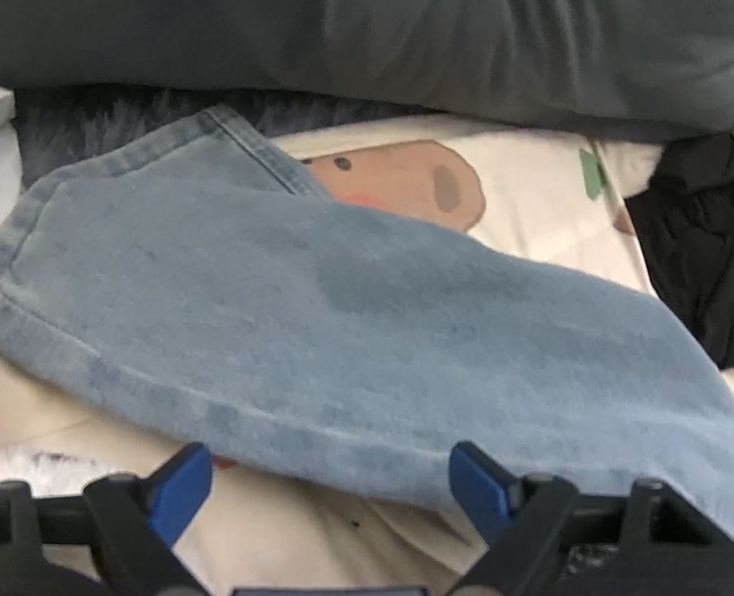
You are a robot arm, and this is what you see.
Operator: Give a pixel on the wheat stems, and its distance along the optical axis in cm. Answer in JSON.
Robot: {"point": null, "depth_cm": null}
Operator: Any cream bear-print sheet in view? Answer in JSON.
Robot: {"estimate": true}
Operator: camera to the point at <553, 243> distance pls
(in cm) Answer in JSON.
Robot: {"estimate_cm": 36.4}
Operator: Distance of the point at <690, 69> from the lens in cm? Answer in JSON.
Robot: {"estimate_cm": 35.3}
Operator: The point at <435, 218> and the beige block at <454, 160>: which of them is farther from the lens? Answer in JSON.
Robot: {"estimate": null}
